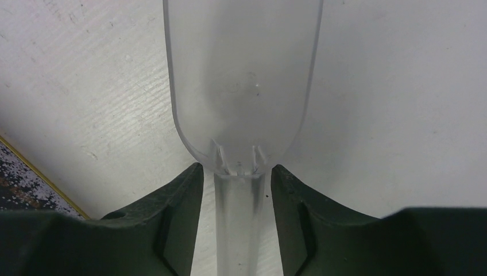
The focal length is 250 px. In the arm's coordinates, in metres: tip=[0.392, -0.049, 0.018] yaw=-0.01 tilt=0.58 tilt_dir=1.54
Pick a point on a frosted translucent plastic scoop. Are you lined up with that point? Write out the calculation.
Frosted translucent plastic scoop: pixel (240, 42)
Where the gripper would land: (236, 163)
Offset right in the image ~ 0.003 m
Offset up in the image ~ 0.071 m
Image right, in the arm's axes = (cos(yaw), sin(yaw)) = (cos(-0.01), sin(-0.01)) = (1.000, -0.010)
Image up, in the arm's axes = (-sin(yaw), cos(yaw)) = (0.010, 1.000)
Move = offset right * image right + offset up * image up = 0.003 * (1.000, -0.010) + 0.071 * (0.010, 1.000) = (0.004, 0.071) m
Goal = tip + move = (0.392, -0.049) + (0.004, 0.071) = (0.396, 0.022) m
Distance to move = sqrt(0.004**2 + 0.071**2) = 0.071 m
Lined up (within 0.02 m)? 0.071 >= 0.02, so no
